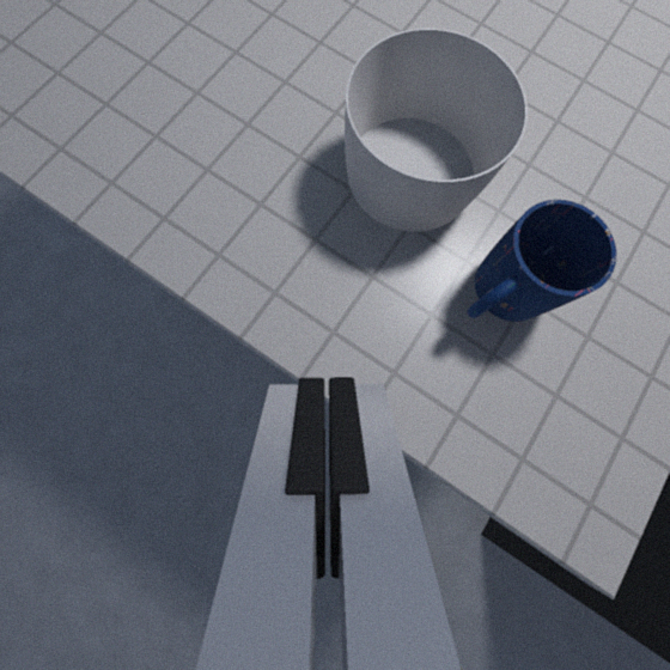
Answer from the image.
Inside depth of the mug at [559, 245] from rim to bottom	73 mm
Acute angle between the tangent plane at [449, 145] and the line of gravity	90 deg
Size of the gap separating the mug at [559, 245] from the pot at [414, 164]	36 mm
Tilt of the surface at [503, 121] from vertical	3 deg
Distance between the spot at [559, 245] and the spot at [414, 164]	144 mm
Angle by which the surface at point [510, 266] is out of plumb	1 deg
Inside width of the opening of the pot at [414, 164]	128 mm
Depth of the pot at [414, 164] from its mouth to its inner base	80 mm
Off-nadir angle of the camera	13 deg
